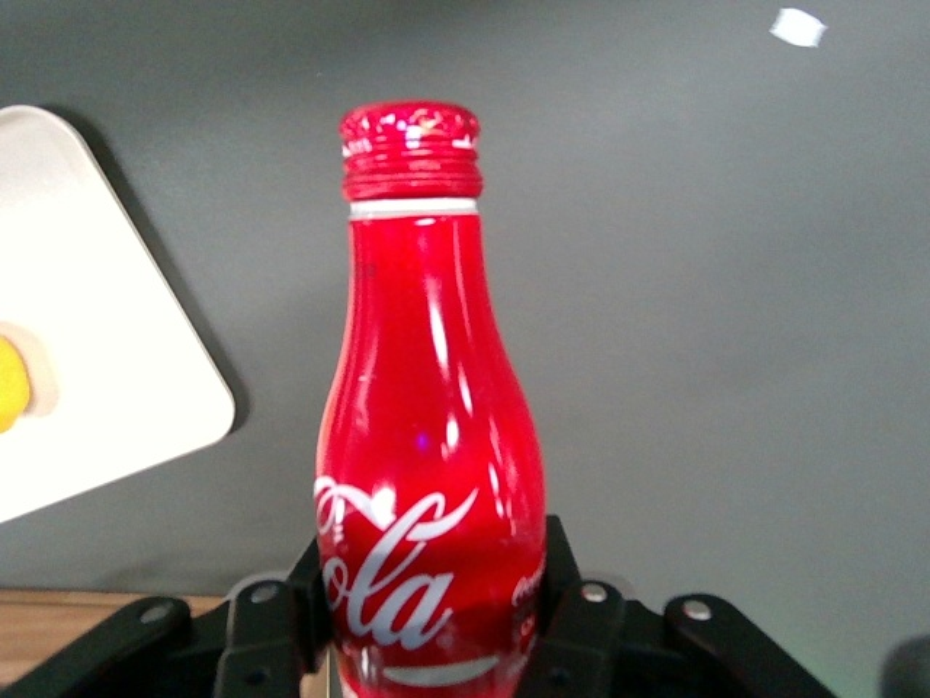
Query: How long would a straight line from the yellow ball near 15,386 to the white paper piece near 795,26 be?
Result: 610 mm
